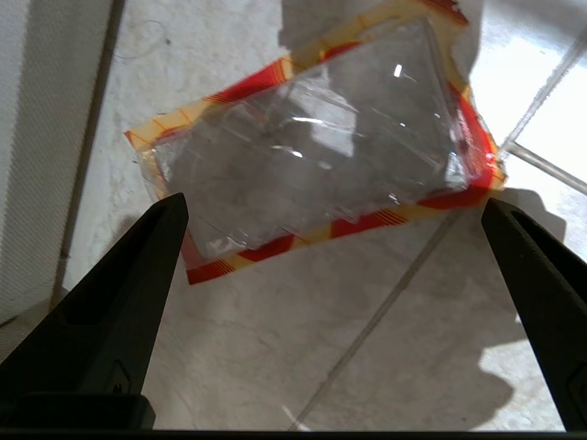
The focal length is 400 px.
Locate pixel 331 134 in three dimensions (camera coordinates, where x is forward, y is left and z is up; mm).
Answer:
(136, -13, 29)

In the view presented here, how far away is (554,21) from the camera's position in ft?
0.362

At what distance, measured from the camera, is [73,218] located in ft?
0.587

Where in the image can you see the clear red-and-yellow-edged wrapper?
[313,159]

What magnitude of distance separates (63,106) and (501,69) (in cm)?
14.6

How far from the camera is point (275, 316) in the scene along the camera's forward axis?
165 millimetres

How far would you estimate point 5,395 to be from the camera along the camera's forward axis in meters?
0.060

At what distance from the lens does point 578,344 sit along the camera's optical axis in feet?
0.247

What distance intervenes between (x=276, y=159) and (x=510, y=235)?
80 millimetres

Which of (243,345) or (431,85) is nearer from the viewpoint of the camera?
(431,85)

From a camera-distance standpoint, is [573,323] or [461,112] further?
[461,112]

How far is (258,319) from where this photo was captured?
16.8cm

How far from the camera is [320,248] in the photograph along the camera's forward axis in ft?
0.494

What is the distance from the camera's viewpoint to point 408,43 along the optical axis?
0.122 metres

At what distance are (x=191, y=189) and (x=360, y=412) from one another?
0.118 m

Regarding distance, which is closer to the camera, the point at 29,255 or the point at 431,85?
the point at 431,85

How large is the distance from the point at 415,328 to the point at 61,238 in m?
0.155

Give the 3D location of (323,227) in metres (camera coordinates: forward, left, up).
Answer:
(0.148, -0.011, -0.003)

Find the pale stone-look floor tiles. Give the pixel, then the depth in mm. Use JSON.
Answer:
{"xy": [412, 342], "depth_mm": 152}
